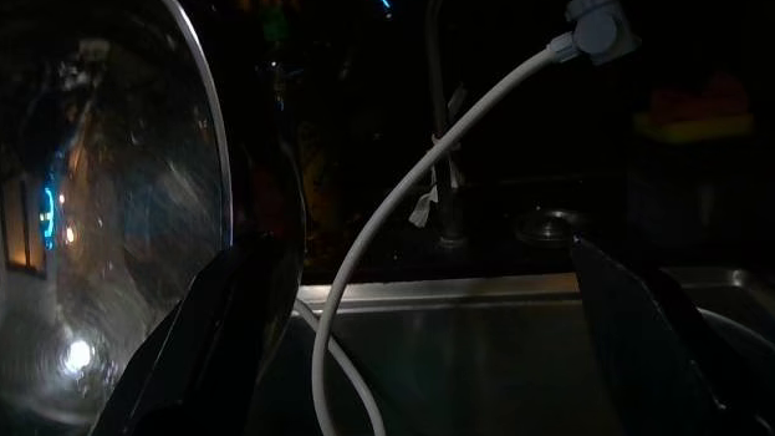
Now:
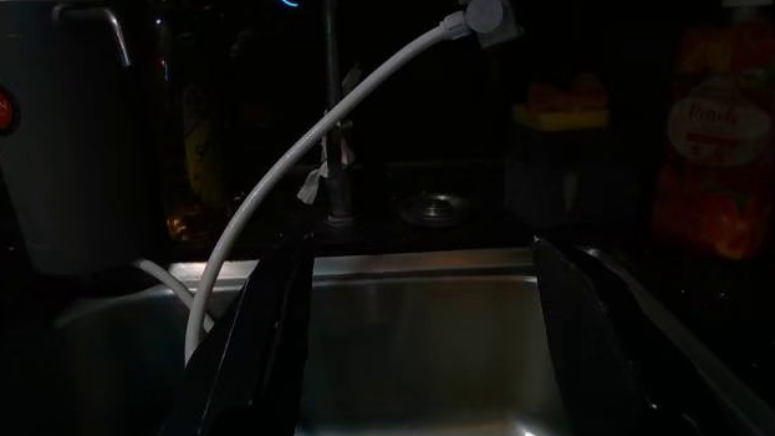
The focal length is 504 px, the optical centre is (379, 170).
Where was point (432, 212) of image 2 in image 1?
[547, 231]
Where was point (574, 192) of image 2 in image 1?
[711, 207]
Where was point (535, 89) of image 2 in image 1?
[659, 96]
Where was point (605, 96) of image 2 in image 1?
[745, 99]
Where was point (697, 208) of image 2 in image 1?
out of view
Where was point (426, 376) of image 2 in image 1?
[548, 403]
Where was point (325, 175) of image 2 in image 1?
[435, 199]
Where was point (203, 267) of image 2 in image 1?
[326, 290]
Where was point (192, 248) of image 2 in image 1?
[315, 272]
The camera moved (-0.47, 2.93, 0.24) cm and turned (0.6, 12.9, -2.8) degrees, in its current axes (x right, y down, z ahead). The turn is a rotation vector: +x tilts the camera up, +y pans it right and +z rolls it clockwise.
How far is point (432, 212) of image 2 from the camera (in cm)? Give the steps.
In image 1: (547, 231)
Lens distortion: small
Without the rotation = (547, 231) rotated by (-0.6, -12.9, 2.8) degrees = (425, 239)
Parallax in y = 239 − 212 = 27 px
Pixels from centre = 239 − 170 = 69 px
Depth = (focal length × move down − pixels from centre × move ahead) ÷ parallax = (504 × 2.93 − 69 × 0.24) ÷ 27 = (1476.72 − 16.56) ÷ 27 = 1460.16 ÷ 27 = 54.1 cm
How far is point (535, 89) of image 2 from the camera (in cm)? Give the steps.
In image 1: (659, 96)
Lens distortion: small
Without the rotation = (659, 96) rotated by (-0.6, -12.9, 2.8) degrees = (528, 118)
Parallax in y = 118 − 89 = 29 px
Pixels from centre = 118 − 170 = -52 px
Depth = (focal length × move down − pixels from centre × move ahead) ÷ parallax = (504 × 2.93 − (-52) × 0.24) ÷ 29 = (1476.72 − (-12.48)) ÷ 29 = 1489.2 ÷ 29 = 51.4 cm
